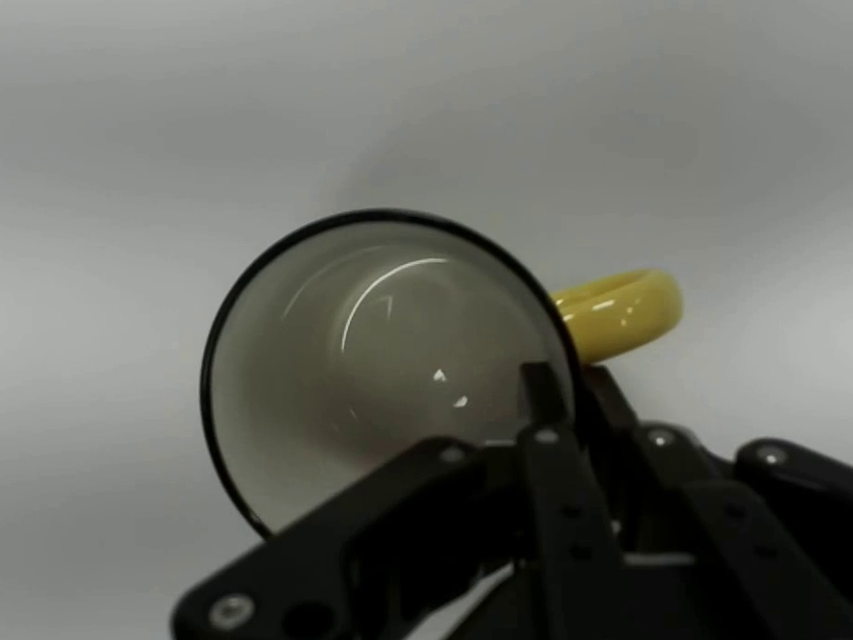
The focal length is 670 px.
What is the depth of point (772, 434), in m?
0.234
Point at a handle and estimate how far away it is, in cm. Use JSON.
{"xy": [625, 312], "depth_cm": 17.7}
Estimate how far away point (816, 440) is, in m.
0.233
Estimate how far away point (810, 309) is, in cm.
22.7
